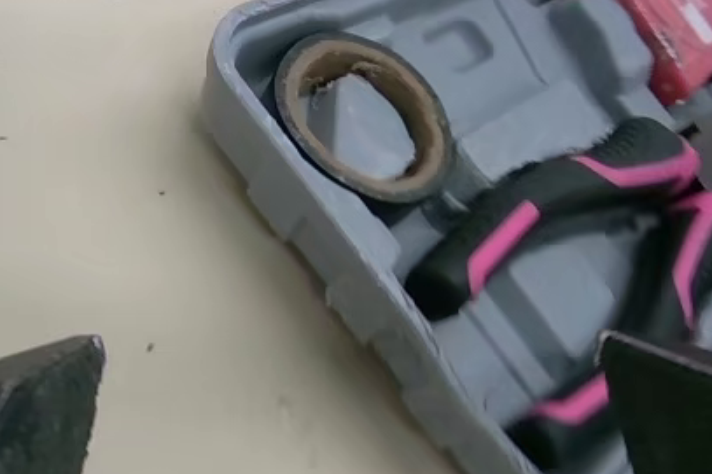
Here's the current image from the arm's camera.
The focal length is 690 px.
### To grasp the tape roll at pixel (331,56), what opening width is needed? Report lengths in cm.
4.4 centimeters

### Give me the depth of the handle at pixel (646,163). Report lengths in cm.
17.5 centimeters

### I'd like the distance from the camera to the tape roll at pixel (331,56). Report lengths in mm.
151 millimeters

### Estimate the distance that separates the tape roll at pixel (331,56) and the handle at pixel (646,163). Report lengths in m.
0.087 meters

